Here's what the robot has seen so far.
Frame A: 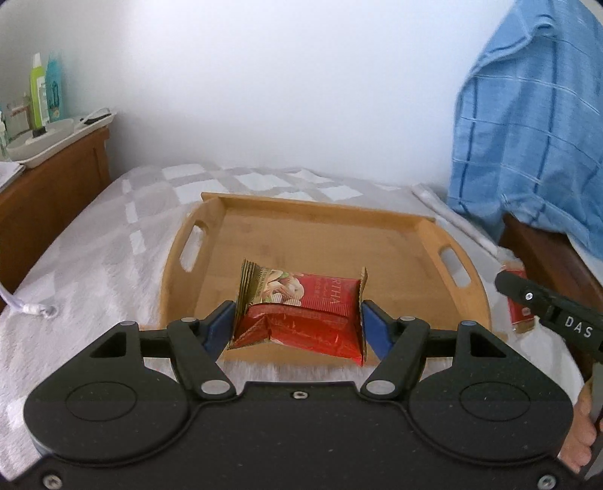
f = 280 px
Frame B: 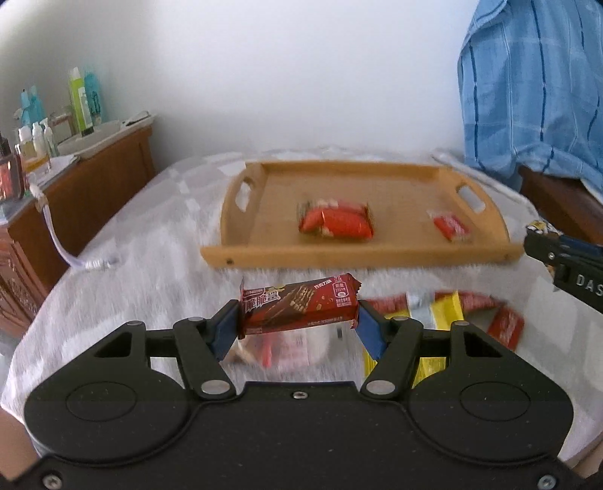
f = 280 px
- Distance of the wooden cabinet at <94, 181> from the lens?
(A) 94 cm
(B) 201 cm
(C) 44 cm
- C
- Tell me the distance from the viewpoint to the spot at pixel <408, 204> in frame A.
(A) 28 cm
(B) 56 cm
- B
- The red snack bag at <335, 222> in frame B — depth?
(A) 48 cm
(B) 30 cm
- B
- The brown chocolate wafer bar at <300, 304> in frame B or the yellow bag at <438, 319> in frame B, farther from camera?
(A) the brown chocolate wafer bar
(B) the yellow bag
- B
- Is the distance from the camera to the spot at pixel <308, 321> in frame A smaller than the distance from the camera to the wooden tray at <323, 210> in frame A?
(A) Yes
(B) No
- A
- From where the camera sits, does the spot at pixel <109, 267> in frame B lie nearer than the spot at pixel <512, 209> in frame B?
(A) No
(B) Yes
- B
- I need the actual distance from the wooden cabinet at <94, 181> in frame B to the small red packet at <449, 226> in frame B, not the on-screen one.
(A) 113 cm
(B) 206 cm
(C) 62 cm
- C
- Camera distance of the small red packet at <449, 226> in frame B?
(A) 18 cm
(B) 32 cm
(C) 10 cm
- B
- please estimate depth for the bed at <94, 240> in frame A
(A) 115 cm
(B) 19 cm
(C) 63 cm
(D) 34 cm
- D
